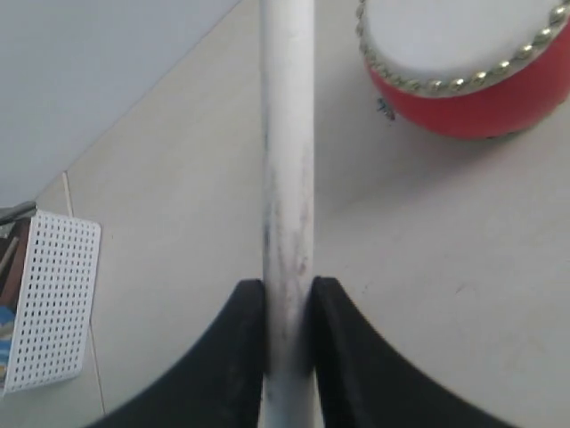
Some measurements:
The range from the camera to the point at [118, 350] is 0.513 m.
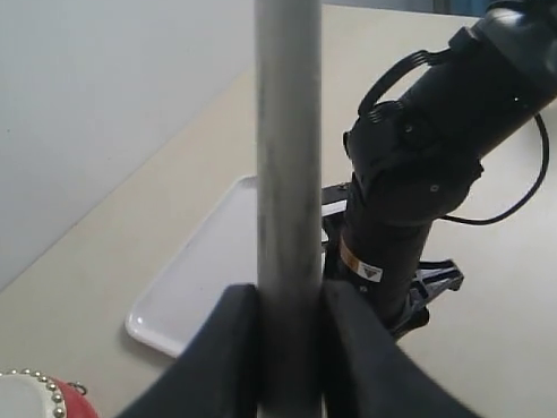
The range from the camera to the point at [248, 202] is 0.714 m.
